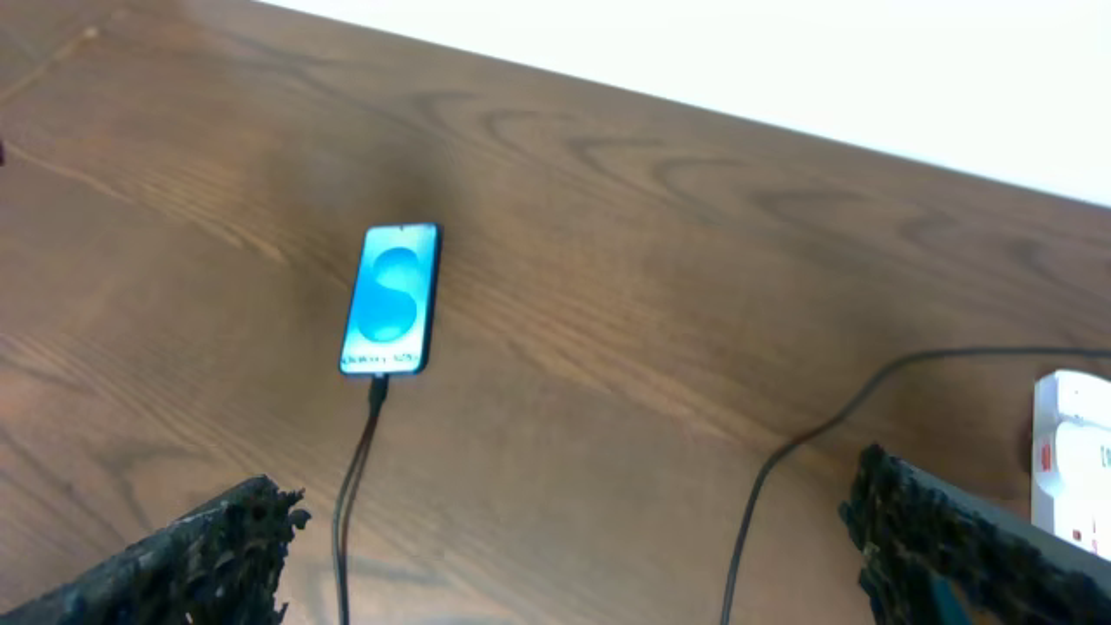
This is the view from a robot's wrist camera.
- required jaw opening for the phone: 8 centimeters
